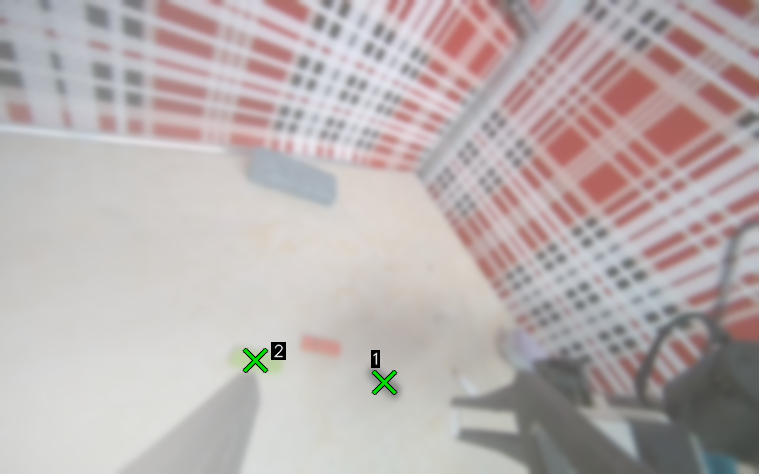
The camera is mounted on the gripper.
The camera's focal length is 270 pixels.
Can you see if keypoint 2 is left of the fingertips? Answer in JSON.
{"answer": true}
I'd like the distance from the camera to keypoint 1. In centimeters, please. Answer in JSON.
{"answer_cm": 39}
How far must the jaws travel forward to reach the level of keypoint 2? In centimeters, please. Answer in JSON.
{"answer_cm": 16}
